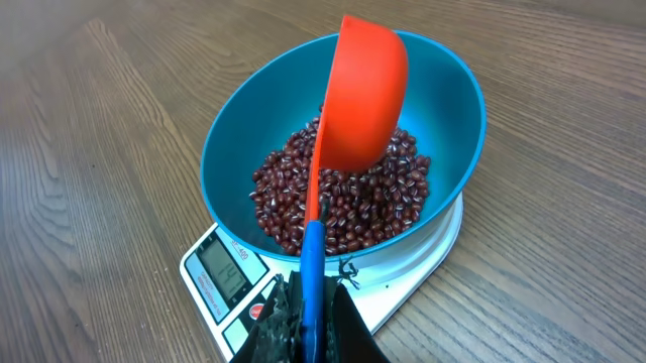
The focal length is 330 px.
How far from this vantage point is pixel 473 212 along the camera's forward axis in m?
0.244

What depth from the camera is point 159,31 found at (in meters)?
0.576

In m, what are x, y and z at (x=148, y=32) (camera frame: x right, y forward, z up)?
(-0.310, 0.588, 0.266)

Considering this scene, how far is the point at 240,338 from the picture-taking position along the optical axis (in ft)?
0.745

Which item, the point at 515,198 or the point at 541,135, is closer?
the point at 515,198

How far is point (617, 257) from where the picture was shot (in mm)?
203

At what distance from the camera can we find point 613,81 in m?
0.269

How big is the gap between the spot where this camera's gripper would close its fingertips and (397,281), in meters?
0.129

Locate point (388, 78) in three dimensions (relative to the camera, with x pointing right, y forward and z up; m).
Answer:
(0.027, 0.130, 0.041)

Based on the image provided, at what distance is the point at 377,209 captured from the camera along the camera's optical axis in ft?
0.703

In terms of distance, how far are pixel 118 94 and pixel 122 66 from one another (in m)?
0.083

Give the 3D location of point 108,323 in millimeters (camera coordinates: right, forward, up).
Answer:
(-186, 284, -126)

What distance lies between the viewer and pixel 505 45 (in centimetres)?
32.4

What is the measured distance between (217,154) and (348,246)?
104 millimetres

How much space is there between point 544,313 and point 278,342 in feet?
0.676

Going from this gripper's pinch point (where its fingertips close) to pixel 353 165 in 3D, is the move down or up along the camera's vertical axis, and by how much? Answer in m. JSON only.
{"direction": "up", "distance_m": 0.041}

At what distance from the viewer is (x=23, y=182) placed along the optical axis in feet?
1.465

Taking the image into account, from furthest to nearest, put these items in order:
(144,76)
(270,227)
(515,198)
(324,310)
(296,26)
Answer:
(144,76), (296,26), (515,198), (270,227), (324,310)

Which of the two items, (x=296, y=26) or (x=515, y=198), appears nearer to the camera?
(x=515, y=198)

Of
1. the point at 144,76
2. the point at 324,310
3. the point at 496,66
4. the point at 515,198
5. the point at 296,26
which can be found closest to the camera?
the point at 324,310

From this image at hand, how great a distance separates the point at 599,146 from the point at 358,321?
0.889ft

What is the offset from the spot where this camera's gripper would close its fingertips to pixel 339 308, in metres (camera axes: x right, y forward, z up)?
(0.005, -0.019, 0.005)

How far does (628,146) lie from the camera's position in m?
0.237

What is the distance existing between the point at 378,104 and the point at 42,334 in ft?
1.208

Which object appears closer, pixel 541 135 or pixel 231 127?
pixel 231 127

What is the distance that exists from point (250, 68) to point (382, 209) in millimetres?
303

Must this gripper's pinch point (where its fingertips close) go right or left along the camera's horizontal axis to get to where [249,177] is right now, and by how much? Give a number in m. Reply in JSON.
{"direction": "left", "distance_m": 0.051}
